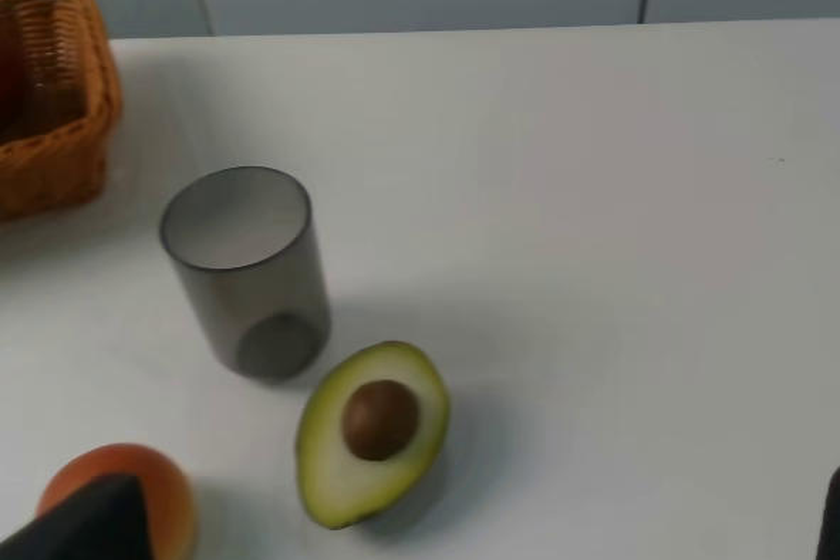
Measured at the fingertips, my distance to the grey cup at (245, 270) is 280 millimeters.
